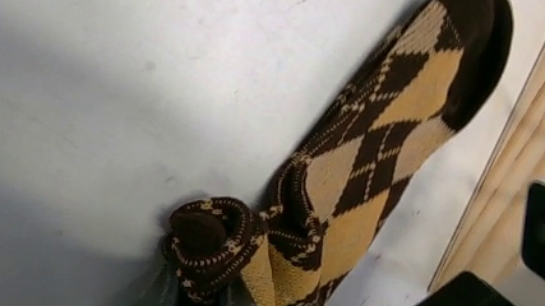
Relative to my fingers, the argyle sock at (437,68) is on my right.
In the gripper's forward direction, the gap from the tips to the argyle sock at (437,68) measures 9.5 cm.
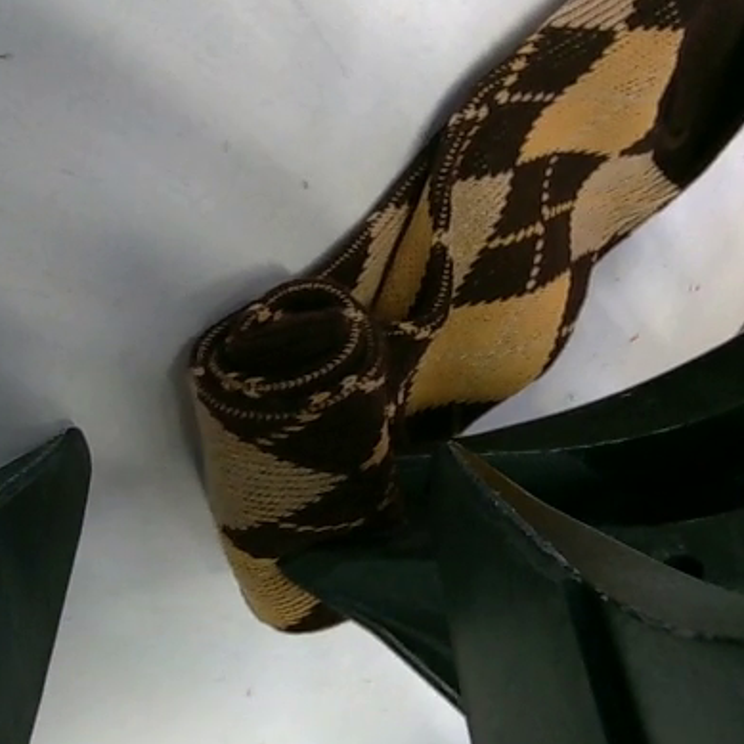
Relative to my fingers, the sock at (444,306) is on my right.
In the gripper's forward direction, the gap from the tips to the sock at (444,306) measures 4.0 cm.
